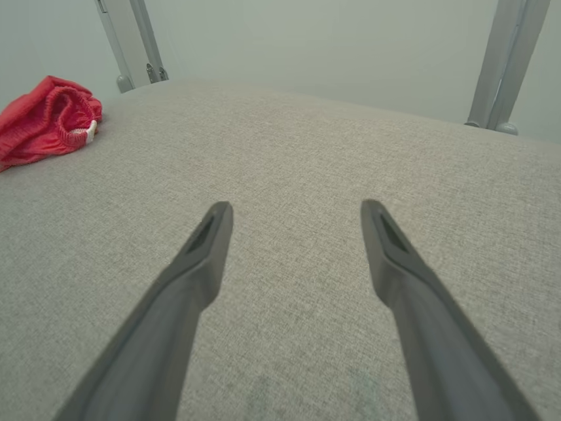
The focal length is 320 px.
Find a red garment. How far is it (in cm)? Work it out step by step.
Pixel: (37, 126)
Edge pixels: (9, 104), (48, 157)
Apparent span = √((48 - 9)² + (157 - 104)²) = 66 px
Actual span ≈ 7.4 cm
Distance = focal length · actual span / apparent span = 320 · 7.4 / 66 = 35.9 cm
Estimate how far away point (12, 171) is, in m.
0.359
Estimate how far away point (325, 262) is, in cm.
21.1
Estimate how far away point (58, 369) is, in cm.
18.2
